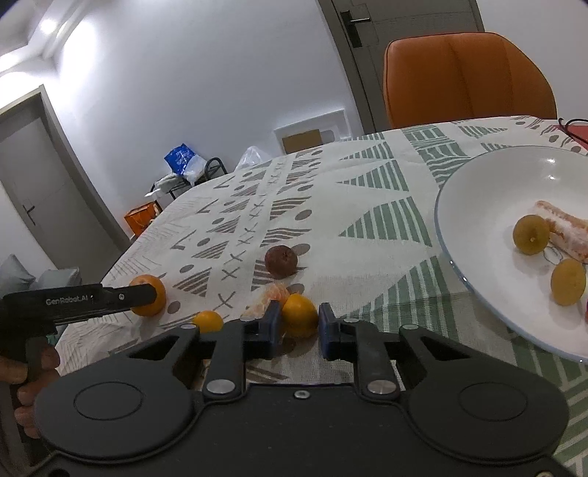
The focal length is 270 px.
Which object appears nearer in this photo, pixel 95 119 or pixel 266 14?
pixel 266 14

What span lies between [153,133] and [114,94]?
535 mm

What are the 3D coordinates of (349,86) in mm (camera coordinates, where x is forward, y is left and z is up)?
(1376, -274, 892)

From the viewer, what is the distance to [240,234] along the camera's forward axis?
29.3 centimetres

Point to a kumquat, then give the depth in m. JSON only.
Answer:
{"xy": [300, 315], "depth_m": 0.141}

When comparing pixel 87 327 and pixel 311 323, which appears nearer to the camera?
pixel 311 323

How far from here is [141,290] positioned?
203 millimetres

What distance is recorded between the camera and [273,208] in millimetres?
302

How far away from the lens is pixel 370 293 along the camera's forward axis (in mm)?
174

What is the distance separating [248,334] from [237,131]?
5.956 ft

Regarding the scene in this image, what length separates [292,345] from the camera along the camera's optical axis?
16.6cm

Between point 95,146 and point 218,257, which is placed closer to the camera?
point 218,257

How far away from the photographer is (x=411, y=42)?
496 millimetres

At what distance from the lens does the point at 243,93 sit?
1517 millimetres

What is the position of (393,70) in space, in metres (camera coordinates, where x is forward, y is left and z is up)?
(0.502, -0.203, 0.383)

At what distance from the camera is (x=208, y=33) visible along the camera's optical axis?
49.75 inches

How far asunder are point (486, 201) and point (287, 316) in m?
0.17

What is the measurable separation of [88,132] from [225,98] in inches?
61.59
